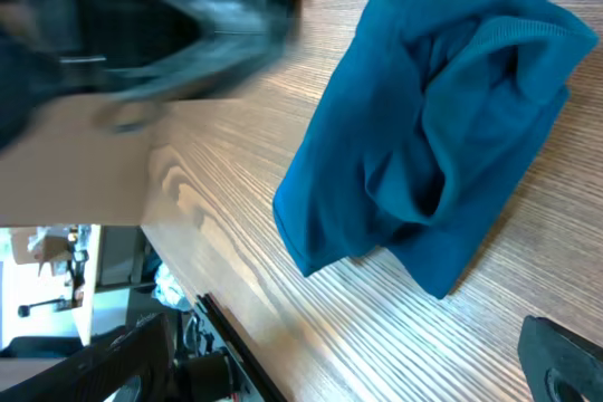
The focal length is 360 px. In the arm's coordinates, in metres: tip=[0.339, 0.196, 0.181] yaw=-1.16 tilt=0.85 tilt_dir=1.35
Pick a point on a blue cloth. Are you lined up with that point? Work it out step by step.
Blue cloth: at (444, 96)
Where the gripper would land if it went straight down: (554, 260)
Error right in the image: about -0.049 m
Error up in the image: about 0.106 m
Image right, in the arm's axes = (cos(yaw), sin(yaw)) = (cos(-1.16), sin(-1.16)) = (0.399, -0.917)
Image up, in the arm's axes = (-sin(yaw), cos(yaw)) = (0.917, 0.399)
Move = error right * image right + error up * image up = -0.049 * (0.399, -0.917) + 0.106 * (0.917, 0.399) = (0.078, 0.087) m
Goal = tip + move = (0.339, 0.196) + (0.078, 0.087) = (0.417, 0.283) m
Length of the move = sqrt(0.078^2 + 0.087^2) = 0.117 m
Lined up (within 0.02 m)? 0.117 >= 0.02, so no
